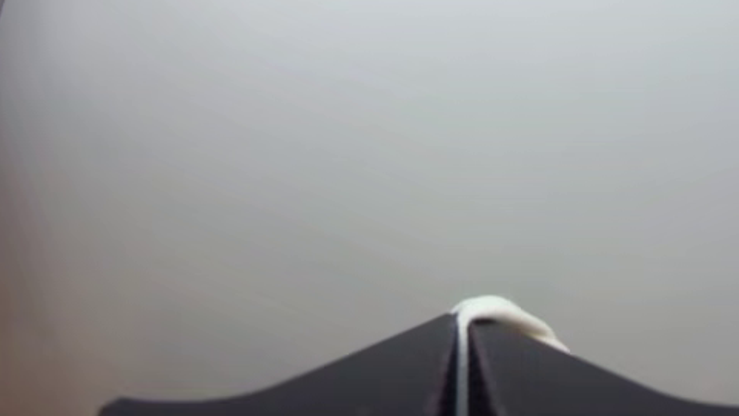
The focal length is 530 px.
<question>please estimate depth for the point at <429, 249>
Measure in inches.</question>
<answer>26.9 inches</answer>
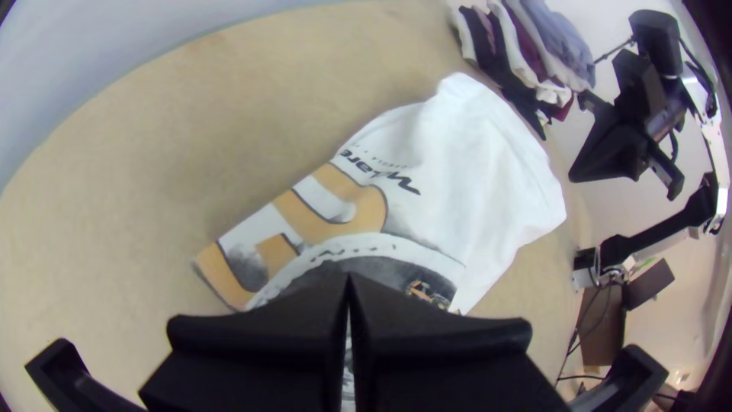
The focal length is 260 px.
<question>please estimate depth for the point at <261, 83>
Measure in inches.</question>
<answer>8.8 inches</answer>
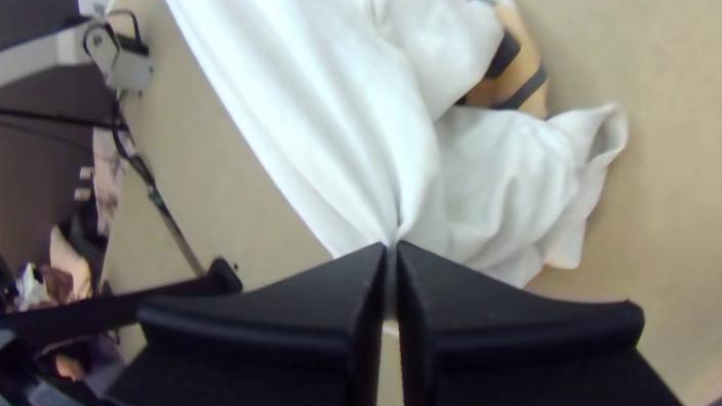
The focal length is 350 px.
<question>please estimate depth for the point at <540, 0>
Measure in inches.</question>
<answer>8.0 inches</answer>
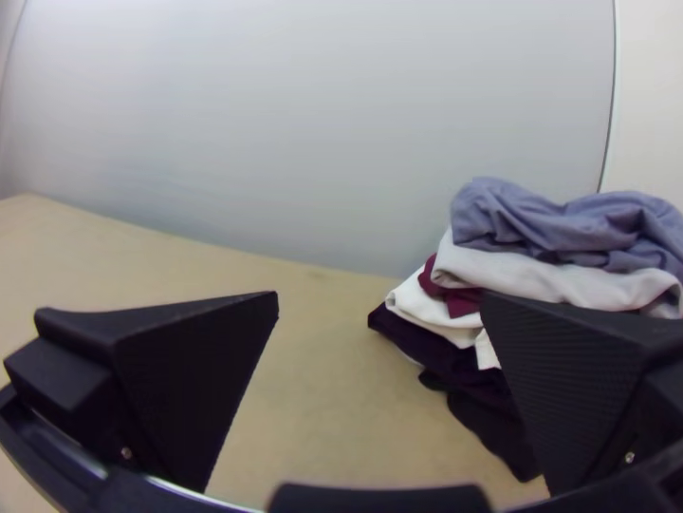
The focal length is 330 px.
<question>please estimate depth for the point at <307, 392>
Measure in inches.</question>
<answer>10.9 inches</answer>
